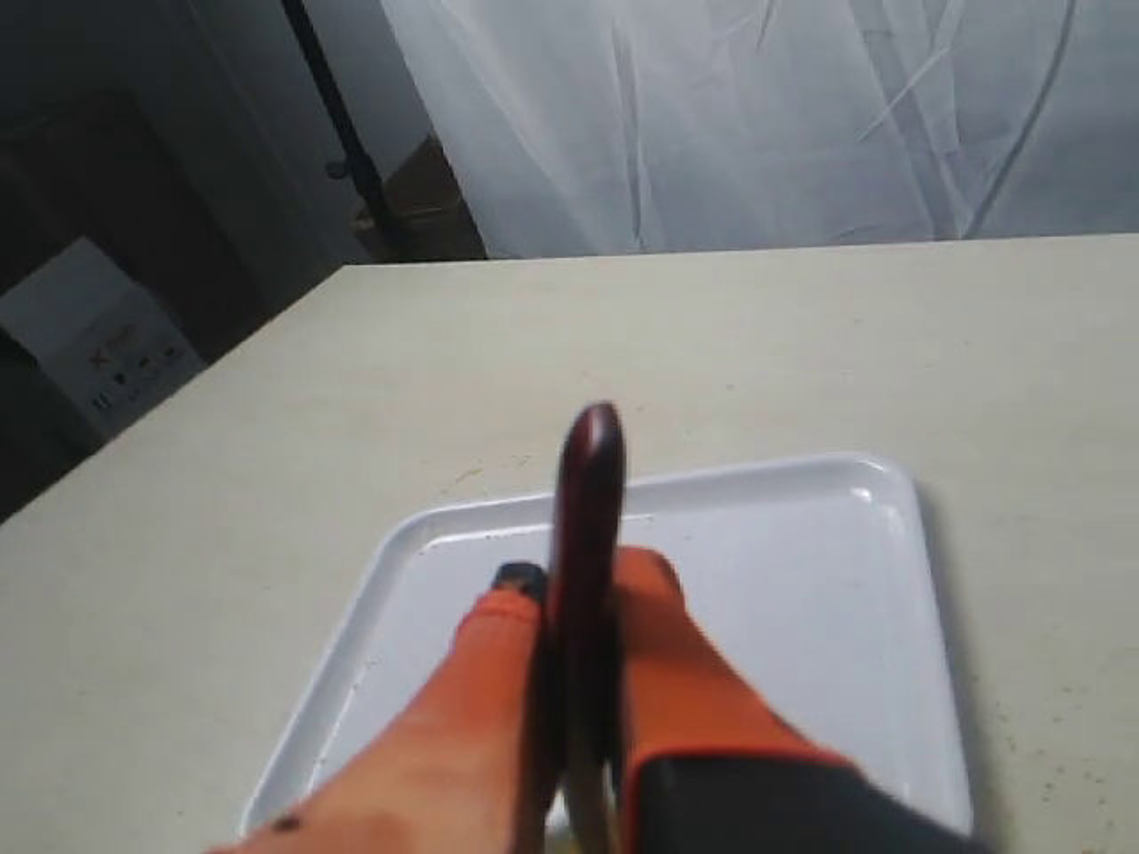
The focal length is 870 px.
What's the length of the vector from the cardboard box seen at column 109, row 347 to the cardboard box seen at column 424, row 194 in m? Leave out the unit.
0.680

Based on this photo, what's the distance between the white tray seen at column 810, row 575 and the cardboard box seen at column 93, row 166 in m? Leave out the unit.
1.548

